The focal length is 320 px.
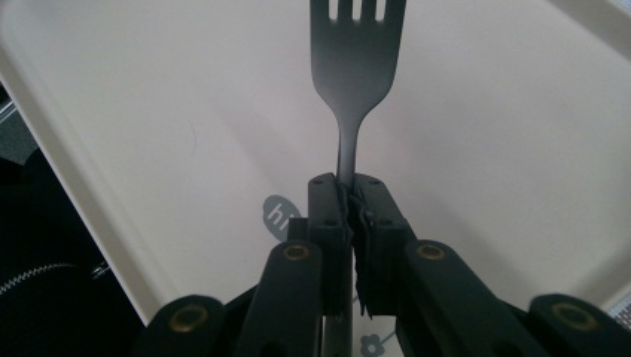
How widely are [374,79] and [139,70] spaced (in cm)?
18.1

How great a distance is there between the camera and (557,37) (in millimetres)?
160

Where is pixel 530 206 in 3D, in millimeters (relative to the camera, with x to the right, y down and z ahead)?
(101, 12, 149)

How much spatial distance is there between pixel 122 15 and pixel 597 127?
0.284m

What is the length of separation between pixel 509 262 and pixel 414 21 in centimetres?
13.2

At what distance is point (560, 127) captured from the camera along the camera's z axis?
0.500 feet

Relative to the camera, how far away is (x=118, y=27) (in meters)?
0.216

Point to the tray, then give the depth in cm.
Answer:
(185, 112), 19.3 cm

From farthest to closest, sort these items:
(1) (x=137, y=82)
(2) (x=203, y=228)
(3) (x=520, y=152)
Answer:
(1) (x=137, y=82), (2) (x=203, y=228), (3) (x=520, y=152)

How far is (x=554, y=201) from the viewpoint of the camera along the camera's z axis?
14.7 cm

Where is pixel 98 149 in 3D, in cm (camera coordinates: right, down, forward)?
(-13.4, -1.9, 20.0)

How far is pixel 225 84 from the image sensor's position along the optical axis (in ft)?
0.629

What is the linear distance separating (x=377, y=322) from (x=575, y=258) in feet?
0.303

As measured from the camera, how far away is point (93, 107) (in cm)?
20.7

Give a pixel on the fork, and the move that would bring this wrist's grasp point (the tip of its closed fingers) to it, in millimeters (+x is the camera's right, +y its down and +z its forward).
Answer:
[357, 67], offset (3, -38, -27)

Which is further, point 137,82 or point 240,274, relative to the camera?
point 137,82

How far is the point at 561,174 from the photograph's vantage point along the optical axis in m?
0.149

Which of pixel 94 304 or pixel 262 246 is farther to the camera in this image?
pixel 94 304

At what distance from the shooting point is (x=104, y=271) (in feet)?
0.775
